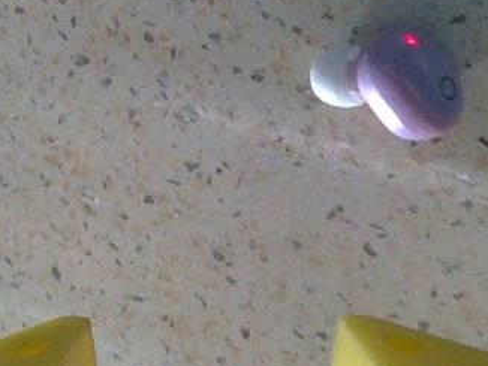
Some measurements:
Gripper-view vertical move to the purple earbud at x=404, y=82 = up
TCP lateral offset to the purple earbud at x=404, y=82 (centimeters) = 3 to the right
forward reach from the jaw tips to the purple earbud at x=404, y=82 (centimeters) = 3
